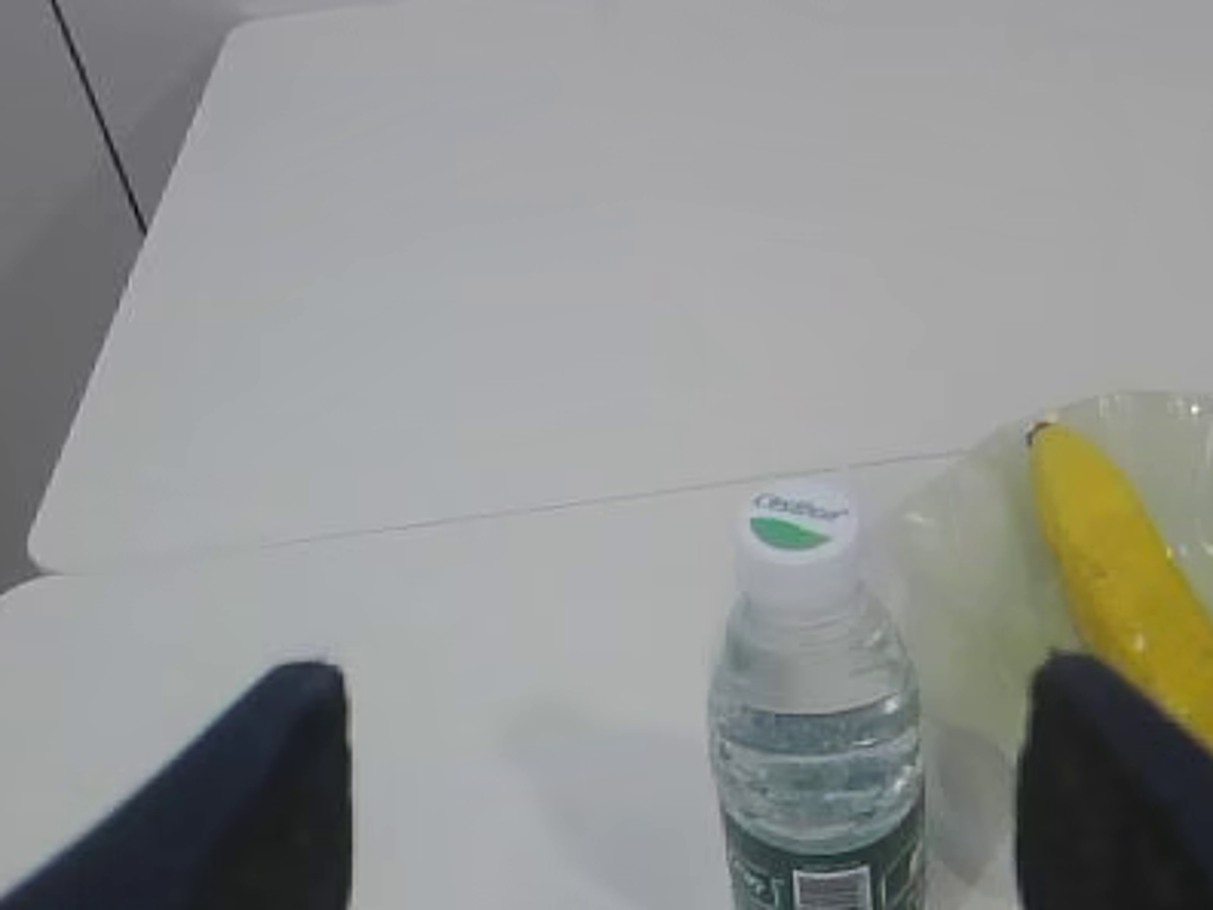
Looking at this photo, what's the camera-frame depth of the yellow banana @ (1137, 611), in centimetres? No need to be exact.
Roughly 51 centimetres.
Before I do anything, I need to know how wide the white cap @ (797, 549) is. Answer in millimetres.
Roughly 28 millimetres.
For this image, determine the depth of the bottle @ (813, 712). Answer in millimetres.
Roughly 382 millimetres.
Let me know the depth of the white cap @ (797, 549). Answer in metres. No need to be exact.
Roughly 0.35 metres.
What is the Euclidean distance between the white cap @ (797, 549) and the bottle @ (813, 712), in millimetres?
Roughly 52 millimetres.
